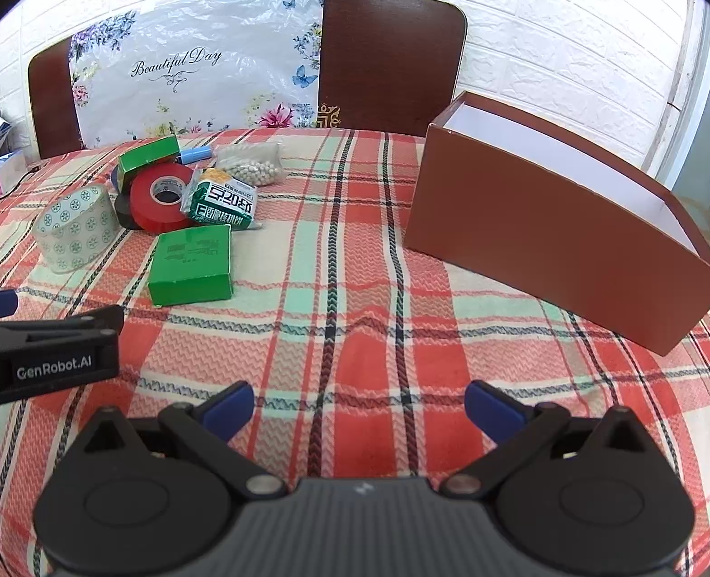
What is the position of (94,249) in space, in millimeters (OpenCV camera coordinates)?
(-231, -38, 232)

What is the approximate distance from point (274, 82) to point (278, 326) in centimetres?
40.7

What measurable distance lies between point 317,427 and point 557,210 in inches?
7.78

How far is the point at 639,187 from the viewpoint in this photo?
26.9 cm

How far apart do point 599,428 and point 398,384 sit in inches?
4.80

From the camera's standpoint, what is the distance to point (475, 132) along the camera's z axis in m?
0.312

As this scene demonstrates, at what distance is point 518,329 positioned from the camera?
21.7 centimetres

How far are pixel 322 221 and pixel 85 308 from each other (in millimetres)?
215

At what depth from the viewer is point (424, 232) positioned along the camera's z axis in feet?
0.832

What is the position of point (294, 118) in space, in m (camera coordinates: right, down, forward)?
(-0.095, -0.264, 0.469)

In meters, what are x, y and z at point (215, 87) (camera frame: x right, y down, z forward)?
(-0.217, -0.313, 0.424)

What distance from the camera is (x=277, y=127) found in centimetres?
47.8

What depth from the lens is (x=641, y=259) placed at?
0.175m

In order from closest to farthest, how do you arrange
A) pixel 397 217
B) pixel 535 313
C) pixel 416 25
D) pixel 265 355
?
1. pixel 265 355
2. pixel 535 313
3. pixel 397 217
4. pixel 416 25

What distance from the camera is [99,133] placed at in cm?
44.3

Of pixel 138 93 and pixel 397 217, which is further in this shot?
pixel 138 93

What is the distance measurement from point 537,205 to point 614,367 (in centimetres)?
13.4

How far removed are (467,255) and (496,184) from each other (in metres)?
0.065

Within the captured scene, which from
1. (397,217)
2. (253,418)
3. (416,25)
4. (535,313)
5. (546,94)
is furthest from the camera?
(546,94)

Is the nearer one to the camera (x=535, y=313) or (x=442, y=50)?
(x=535, y=313)

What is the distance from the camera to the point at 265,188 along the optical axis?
32.5 cm

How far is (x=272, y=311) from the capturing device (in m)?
0.215

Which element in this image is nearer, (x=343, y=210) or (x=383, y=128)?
(x=343, y=210)
